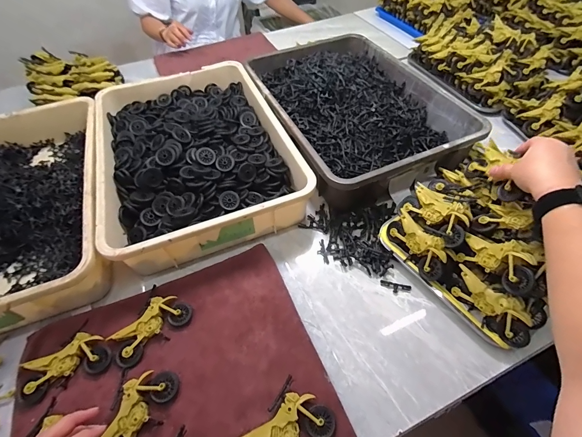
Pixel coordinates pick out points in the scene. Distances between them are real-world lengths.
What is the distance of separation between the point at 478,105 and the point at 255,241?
684mm

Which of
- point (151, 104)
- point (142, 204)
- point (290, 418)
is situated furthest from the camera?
point (151, 104)

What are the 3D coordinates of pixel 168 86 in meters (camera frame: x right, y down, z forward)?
(-0.310, -0.335, 0.764)

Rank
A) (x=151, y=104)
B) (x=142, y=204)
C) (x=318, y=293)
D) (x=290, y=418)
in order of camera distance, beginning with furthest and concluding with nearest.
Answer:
1. (x=151, y=104)
2. (x=142, y=204)
3. (x=318, y=293)
4. (x=290, y=418)

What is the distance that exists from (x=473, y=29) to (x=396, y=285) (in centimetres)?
80.3

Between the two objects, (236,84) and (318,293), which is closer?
(318,293)

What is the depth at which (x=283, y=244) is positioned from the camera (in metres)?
0.559

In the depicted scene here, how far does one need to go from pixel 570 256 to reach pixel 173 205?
565mm

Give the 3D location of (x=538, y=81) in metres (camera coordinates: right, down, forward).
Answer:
(0.615, -0.341, 0.750)

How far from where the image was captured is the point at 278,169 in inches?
23.92

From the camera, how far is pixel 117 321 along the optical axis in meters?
0.467

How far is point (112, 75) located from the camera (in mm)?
824

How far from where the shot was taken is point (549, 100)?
664 millimetres

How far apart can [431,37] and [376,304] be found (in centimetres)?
80.7

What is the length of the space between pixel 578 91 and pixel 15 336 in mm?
1152

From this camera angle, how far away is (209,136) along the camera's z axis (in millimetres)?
618

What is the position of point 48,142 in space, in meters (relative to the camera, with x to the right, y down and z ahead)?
(-0.590, -0.186, 0.736)

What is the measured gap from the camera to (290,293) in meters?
0.494

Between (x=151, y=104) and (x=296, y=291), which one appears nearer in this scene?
(x=296, y=291)

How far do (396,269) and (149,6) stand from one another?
1.203 metres

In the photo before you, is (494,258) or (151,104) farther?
(151,104)

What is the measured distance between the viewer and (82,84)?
75.4 centimetres

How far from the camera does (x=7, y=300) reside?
40.4 centimetres
